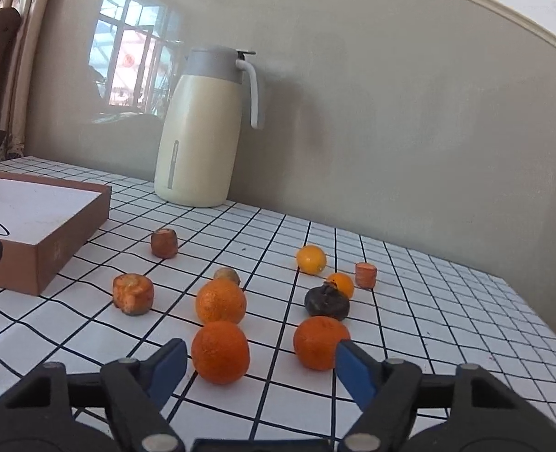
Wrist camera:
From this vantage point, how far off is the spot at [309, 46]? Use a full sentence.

The spot at [309, 46] has a depth from the camera of 59.0 cm.

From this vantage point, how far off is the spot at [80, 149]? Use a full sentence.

The spot at [80, 149] has a depth from the camera of 70.7 cm.

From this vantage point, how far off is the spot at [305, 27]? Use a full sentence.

The spot at [305, 27] has a depth from the camera of 58.1 cm.

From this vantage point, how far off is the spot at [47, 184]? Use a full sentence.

The spot at [47, 184] has a depth from the camera of 39.6 cm.

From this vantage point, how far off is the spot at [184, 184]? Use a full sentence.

The spot at [184, 184] has a depth from the camera of 53.5 cm.

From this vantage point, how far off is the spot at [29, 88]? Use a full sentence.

The spot at [29, 88] has a depth from the camera of 68.6 cm.

